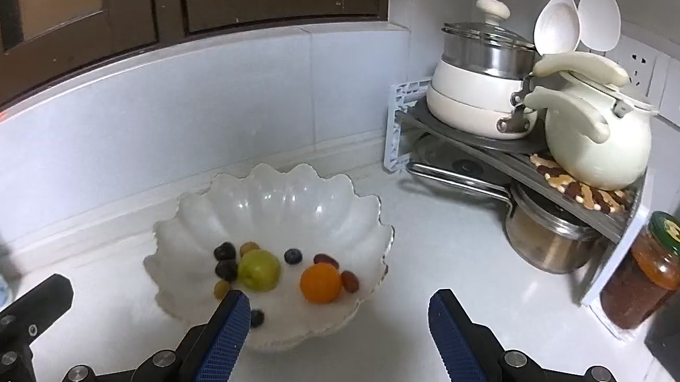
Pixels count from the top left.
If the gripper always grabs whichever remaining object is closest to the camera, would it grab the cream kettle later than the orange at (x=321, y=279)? No
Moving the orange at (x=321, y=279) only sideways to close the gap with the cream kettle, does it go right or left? Right
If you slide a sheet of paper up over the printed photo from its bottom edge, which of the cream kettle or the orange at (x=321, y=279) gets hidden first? The orange
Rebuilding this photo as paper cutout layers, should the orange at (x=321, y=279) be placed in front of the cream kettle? No
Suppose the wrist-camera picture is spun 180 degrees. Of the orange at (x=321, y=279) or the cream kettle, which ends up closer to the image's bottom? The cream kettle
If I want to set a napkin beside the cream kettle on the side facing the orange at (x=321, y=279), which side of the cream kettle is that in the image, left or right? Left
